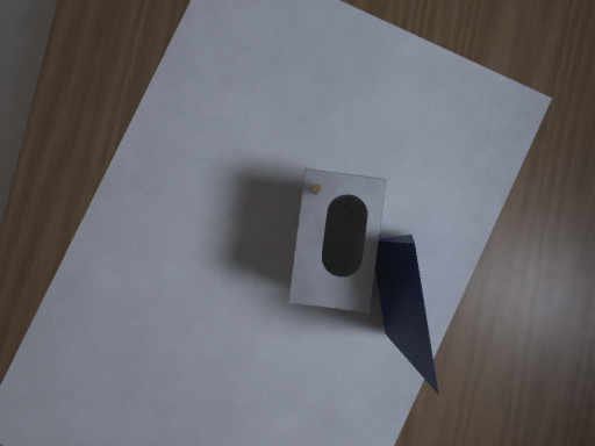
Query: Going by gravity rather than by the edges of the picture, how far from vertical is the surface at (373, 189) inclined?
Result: ~90 deg
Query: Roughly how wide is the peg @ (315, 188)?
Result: ~0.007 metres
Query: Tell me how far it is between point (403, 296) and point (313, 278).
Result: ~0.063 metres
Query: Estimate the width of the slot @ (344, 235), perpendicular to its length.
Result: ~0.029 metres
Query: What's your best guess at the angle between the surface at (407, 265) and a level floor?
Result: ~90 deg
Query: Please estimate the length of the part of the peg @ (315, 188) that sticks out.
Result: ~0.007 metres
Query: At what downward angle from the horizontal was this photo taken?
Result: ~88 deg
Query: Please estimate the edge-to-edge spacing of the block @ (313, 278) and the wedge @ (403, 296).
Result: ~0.010 metres
